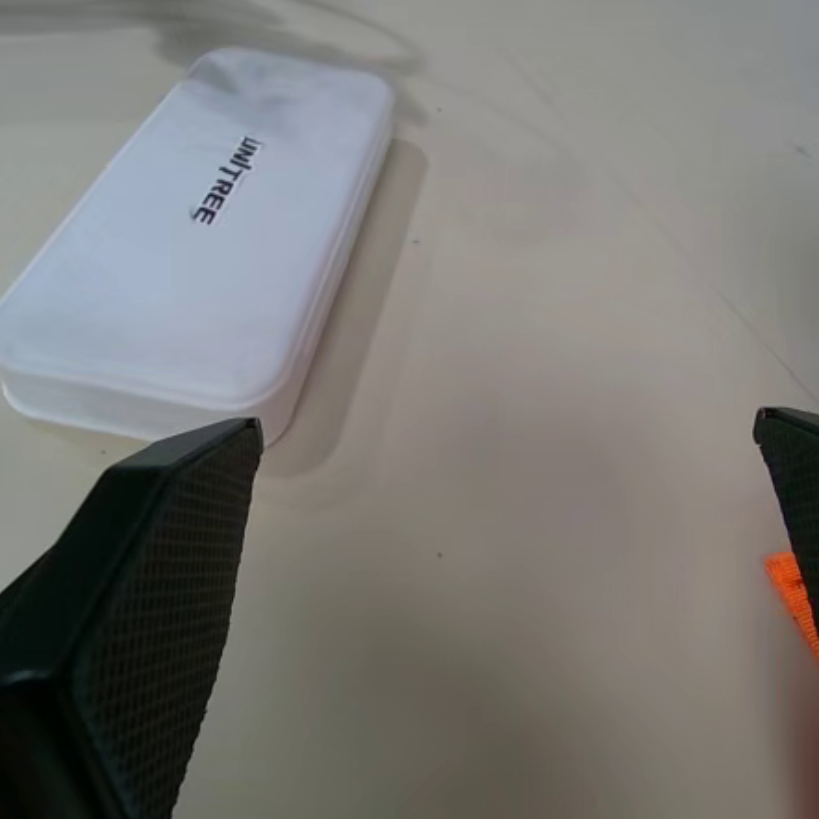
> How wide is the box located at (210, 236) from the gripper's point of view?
Around 80 millimetres
